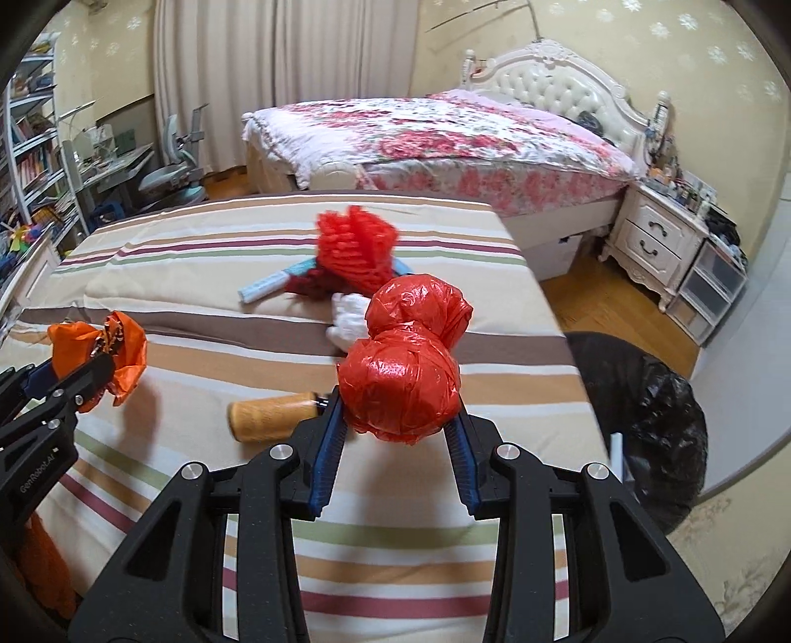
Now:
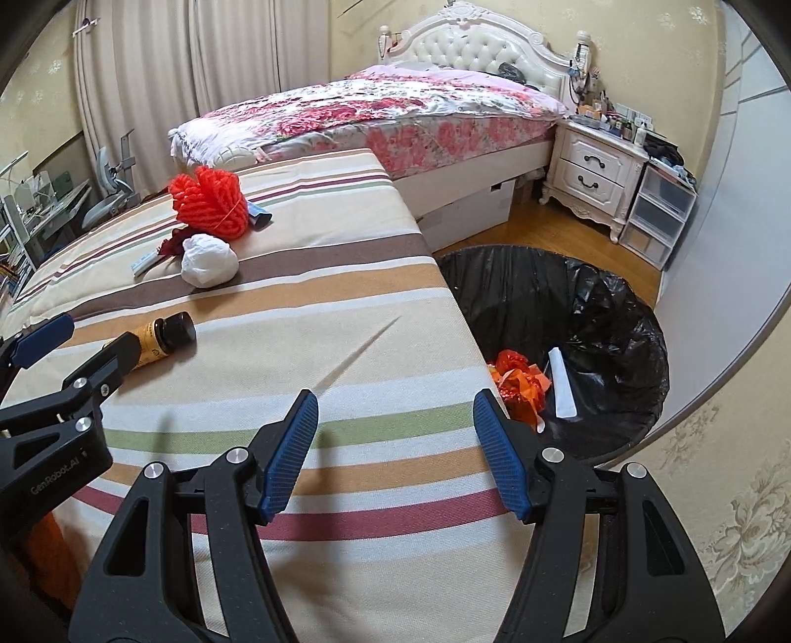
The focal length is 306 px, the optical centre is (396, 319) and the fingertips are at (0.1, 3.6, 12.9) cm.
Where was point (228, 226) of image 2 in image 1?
[374, 281]
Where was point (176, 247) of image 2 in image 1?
[309, 289]
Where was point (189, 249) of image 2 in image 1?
[350, 313]
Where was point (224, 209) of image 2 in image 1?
[375, 264]
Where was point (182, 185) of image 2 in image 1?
[336, 227]
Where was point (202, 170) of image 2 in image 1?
[361, 216]
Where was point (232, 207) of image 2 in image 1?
[383, 262]
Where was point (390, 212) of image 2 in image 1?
[536, 305]
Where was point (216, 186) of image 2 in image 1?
[376, 239]
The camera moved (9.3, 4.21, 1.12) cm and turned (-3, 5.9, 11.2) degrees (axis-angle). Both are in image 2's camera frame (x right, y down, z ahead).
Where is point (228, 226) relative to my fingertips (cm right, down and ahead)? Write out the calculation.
In image 1: (374, 281)
Lens distortion: too large to triangulate
Depth ≈ 21.8 cm
Right of the camera ≈ -14.0 cm
Down from the camera ≈ -7.7 cm
Offset = (right, down, depth) − fingertips = (-14.0, -7.7, 21.8) − (0.1, 3.6, 12.9) = (-14.1, -11.3, 8.9) cm
Between the fingers? no
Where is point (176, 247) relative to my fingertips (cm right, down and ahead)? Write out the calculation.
In image 1: (309, 289)
Lens distortion: too large to triangulate
Depth ≈ 20.4 cm
Right of the camera ≈ -18.6 cm
Down from the camera ≈ -6.0 cm
Offset = (right, down, depth) − fingertips = (-18.6, -6.0, 20.4) − (0.1, 3.6, 12.9) = (-18.7, -9.6, 7.5) cm
Between the fingers? no
